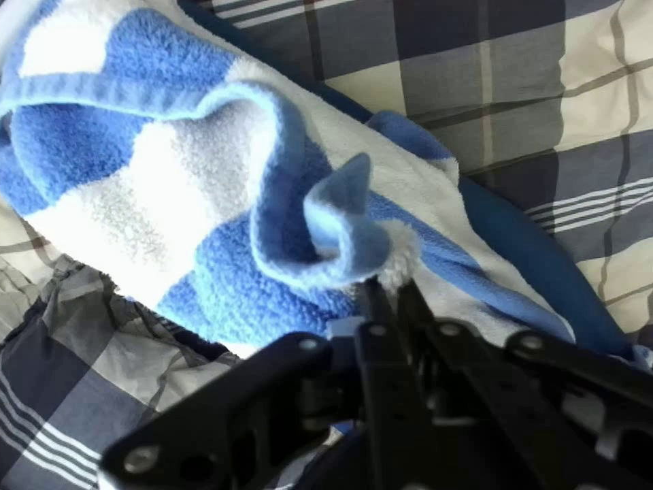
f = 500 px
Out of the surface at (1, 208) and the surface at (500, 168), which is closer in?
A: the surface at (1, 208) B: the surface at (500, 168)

A

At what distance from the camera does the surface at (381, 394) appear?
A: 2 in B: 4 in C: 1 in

B

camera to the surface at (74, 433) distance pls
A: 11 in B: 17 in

B

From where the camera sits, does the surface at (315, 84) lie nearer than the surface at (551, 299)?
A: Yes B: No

A

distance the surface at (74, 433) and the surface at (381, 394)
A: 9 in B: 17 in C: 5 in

B

